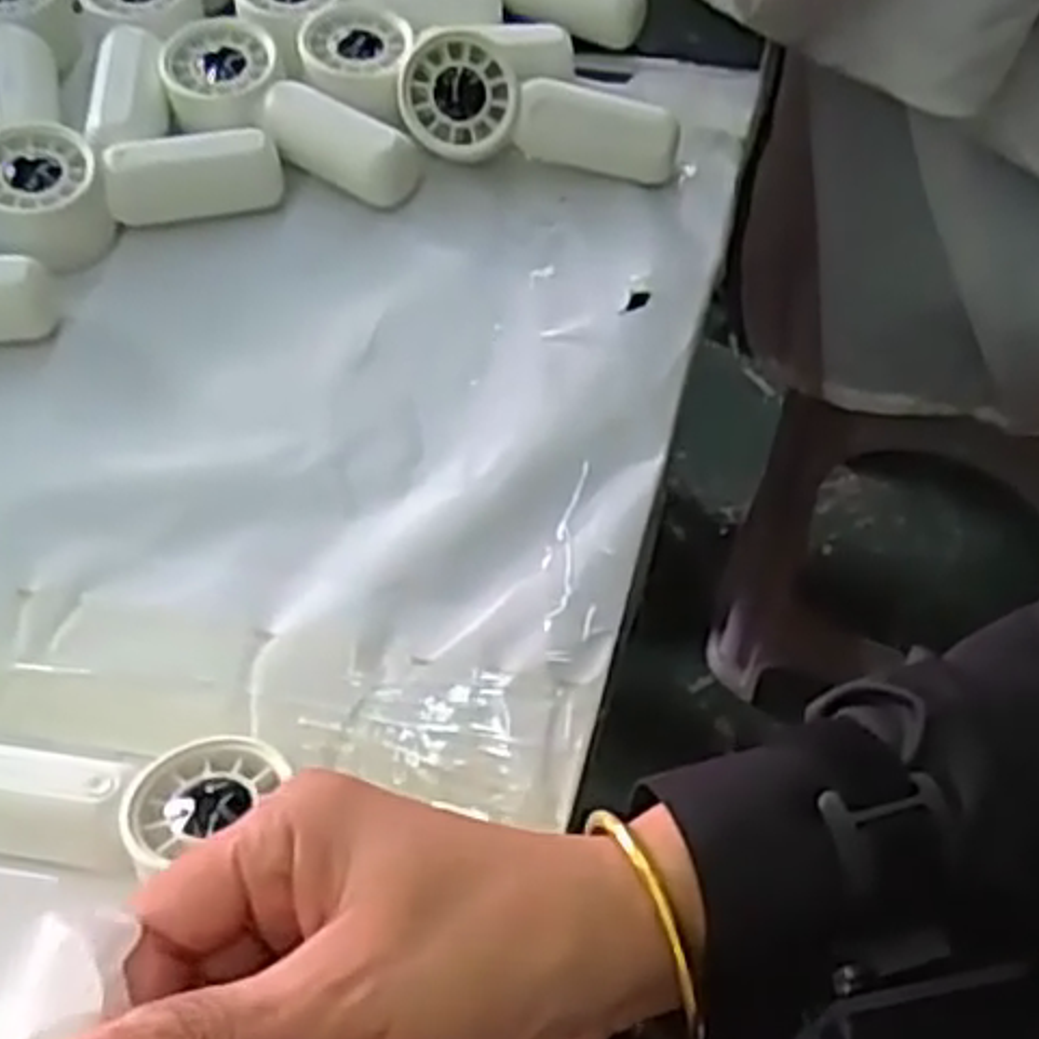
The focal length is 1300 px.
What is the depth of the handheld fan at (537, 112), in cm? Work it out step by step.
Endpoints: (396, 90), (679, 123)
Actual size ≈ 11.5 cm
Size in pixels = √((679 - 396)² + (123 - 90)²) = 285 px
Depth = focal length · actual size / size in pixels = 1300 · 11.5 / 285 = 52.5 cm
